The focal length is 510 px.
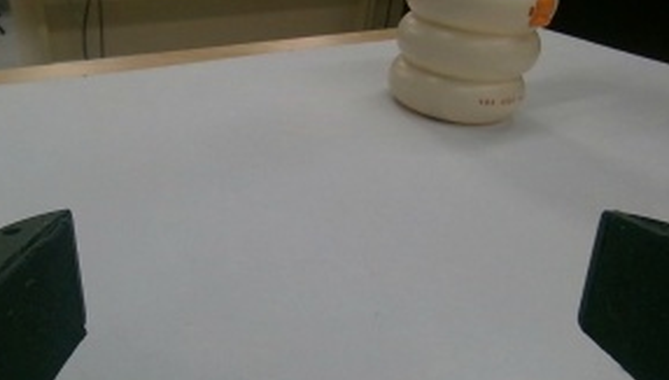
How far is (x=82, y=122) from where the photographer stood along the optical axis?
315mm

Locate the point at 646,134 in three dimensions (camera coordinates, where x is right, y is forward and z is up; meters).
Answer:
(0.243, 0.428, 0.043)

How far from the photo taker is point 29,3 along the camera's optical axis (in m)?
1.391

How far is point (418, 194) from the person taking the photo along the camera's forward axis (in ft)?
0.973

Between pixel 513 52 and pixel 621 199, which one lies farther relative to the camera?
pixel 513 52

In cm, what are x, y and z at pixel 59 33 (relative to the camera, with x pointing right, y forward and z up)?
(-77.7, 137.2, 44.3)

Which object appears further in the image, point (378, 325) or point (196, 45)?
point (196, 45)

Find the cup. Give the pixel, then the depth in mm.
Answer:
(467, 43), 360 mm

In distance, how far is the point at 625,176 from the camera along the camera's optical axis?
355mm

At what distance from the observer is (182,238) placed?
0.754 ft

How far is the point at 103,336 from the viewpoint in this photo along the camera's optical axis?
174 millimetres

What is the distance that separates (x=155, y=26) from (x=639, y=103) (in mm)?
1383

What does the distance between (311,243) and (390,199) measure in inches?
2.57

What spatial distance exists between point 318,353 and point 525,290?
0.106 metres

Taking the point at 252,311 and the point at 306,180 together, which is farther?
the point at 306,180

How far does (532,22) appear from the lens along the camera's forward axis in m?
0.354

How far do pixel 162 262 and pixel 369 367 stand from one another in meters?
0.099

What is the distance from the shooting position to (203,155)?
11.88 inches
